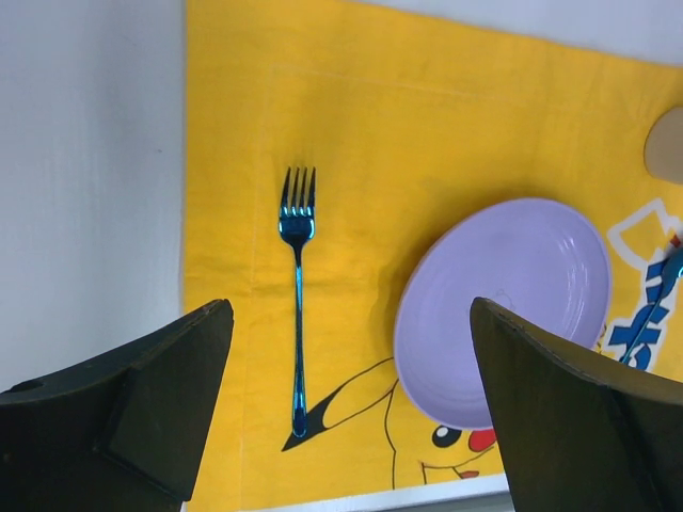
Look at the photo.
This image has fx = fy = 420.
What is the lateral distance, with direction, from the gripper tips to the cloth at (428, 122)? right: 5.3 centimeters
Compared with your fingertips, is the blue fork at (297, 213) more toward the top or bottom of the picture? top
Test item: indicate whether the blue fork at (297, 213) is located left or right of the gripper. left
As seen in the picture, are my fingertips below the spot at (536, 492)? no
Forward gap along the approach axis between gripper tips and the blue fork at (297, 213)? around 11.6 centimeters
